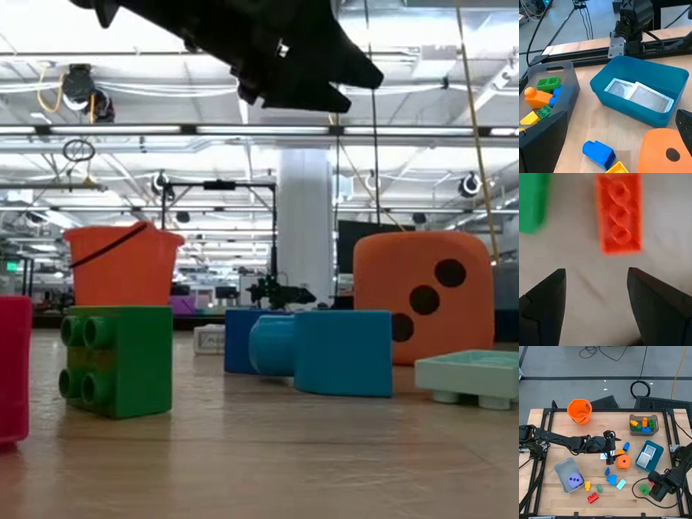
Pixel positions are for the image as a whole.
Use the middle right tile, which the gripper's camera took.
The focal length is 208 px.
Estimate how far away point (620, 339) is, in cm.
23.4
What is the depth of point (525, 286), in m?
0.208
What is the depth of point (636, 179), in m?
0.146
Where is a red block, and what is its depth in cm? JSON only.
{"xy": [619, 210], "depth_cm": 15.6}
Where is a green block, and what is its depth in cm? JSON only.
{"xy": [521, 184], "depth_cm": 14.0}
